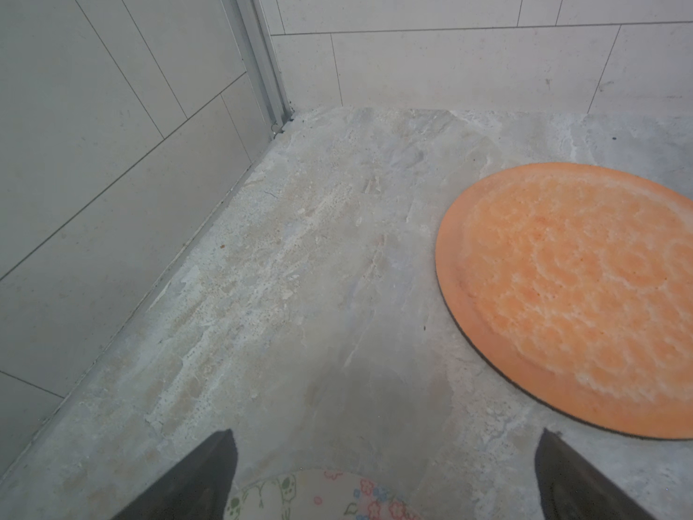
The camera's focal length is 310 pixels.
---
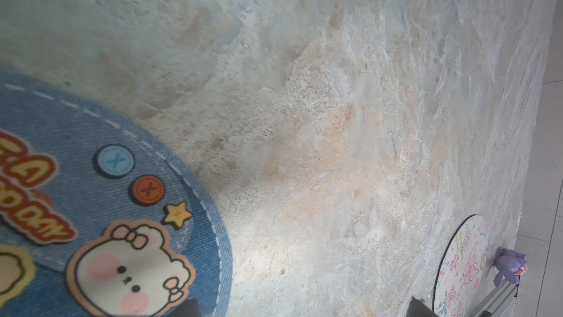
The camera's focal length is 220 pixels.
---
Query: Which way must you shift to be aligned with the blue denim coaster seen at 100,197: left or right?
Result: left
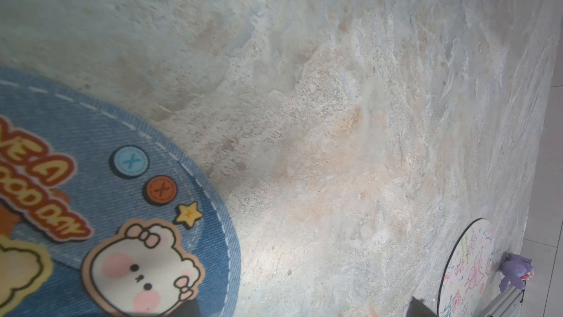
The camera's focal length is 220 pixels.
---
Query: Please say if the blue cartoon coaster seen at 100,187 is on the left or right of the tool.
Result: left
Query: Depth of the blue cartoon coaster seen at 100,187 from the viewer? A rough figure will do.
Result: about 10 cm
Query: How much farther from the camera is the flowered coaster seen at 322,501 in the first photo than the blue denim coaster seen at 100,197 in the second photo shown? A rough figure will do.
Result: 5 cm
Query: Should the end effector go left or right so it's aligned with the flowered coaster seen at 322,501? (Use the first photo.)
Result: left
